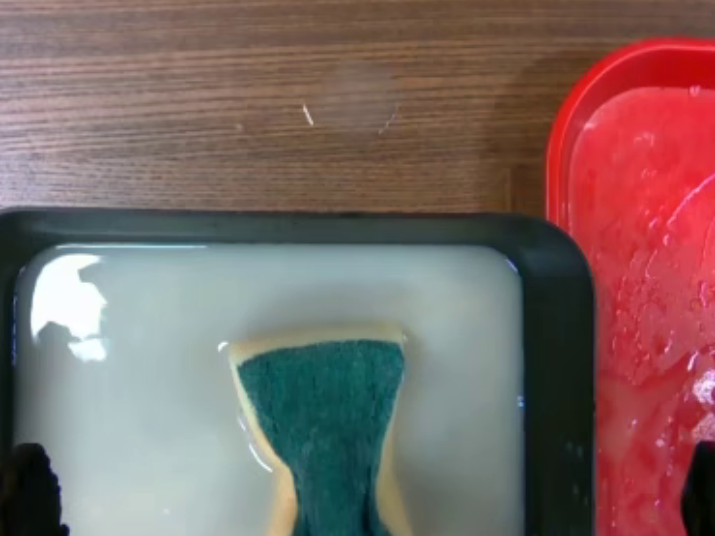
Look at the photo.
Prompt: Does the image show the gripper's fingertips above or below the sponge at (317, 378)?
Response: Below.

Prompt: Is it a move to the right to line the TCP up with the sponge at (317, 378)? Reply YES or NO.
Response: NO.

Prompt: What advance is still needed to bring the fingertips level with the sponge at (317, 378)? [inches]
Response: 3.1 inches.

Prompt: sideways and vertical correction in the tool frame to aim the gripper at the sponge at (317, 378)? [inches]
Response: 0.6 inches to the left, 1.6 inches down.

